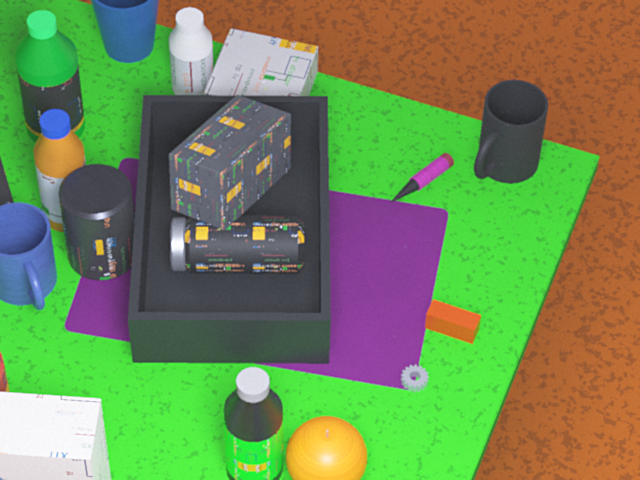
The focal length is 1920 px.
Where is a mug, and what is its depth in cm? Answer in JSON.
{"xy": [31, 267], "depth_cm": 193.8}
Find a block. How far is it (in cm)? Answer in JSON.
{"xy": [452, 321], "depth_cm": 196.3}
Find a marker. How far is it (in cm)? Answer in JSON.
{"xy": [426, 175], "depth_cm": 209.5}
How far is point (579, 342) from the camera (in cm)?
284.9
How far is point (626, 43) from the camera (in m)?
3.231
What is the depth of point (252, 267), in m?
1.991
